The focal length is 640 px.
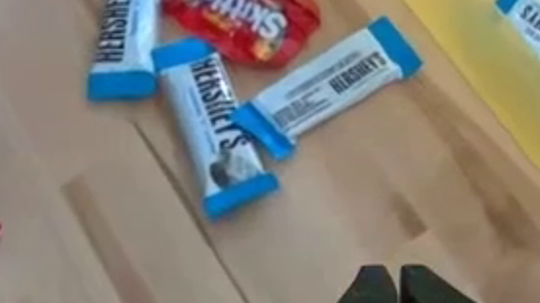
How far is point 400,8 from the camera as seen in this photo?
336 mm

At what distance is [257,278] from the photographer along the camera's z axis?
28.1 cm

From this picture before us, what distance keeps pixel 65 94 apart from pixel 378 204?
16.1 cm

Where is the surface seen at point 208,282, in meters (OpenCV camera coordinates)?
(-0.026, 0.057, 0.281)

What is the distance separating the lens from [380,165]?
11.79 inches

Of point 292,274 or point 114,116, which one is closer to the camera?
point 292,274

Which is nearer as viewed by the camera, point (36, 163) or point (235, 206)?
point (235, 206)

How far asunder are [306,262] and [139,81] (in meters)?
0.118

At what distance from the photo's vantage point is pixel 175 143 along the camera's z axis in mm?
311

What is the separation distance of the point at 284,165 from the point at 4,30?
0.161m

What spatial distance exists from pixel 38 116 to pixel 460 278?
21.3cm

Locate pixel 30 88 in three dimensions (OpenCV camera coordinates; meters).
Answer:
(-0.115, -0.030, 0.329)

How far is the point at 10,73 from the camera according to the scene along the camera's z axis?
1.093ft

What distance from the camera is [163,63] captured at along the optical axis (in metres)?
0.321

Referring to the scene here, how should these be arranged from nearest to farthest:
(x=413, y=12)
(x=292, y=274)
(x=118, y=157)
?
(x=292, y=274)
(x=118, y=157)
(x=413, y=12)

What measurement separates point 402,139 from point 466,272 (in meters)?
0.071

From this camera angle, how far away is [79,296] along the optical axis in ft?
0.929

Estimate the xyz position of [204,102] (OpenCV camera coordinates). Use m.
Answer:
(-0.030, -0.023, 0.309)

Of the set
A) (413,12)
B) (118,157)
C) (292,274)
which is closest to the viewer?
(292,274)

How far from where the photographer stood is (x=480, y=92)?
0.308 meters

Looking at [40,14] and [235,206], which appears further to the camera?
[40,14]

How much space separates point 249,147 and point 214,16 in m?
0.077

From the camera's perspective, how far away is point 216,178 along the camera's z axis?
0.293 m
